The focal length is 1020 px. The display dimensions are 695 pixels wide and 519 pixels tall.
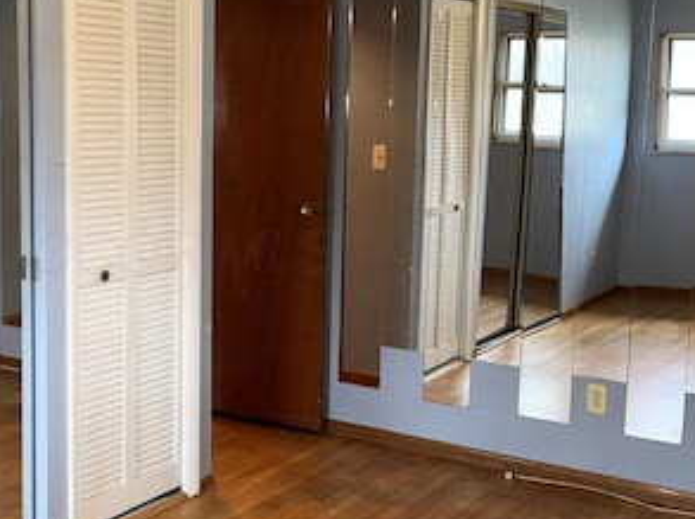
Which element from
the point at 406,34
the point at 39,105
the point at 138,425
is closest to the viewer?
the point at 39,105

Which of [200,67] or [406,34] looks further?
[406,34]

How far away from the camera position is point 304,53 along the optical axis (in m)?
4.50

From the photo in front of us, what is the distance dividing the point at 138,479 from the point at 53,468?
488 millimetres

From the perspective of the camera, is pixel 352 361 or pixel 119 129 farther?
pixel 352 361

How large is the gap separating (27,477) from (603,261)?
231 cm

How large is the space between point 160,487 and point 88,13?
5.70ft

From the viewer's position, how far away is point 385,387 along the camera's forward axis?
4.59 m

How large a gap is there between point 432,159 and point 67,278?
180 cm

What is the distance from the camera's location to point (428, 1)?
4.33 meters

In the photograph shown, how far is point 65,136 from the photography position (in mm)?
3122

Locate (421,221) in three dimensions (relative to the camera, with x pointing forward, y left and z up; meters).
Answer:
(4.42, -0.30, 0.16)

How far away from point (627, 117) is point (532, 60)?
430mm

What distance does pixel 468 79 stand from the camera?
4.28m

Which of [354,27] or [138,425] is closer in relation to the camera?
[138,425]

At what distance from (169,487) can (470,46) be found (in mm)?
2132

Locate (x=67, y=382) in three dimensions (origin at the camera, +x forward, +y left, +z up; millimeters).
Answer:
(3222, 908, -403)

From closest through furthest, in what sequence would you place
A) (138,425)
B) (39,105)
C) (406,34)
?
(39,105) < (138,425) < (406,34)

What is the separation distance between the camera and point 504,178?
4.28m

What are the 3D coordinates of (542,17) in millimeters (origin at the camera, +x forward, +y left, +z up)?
(4106, -736, 937)

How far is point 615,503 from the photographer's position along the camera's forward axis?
4.11 metres

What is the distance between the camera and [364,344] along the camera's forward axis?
461 cm

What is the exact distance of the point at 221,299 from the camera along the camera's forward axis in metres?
4.83
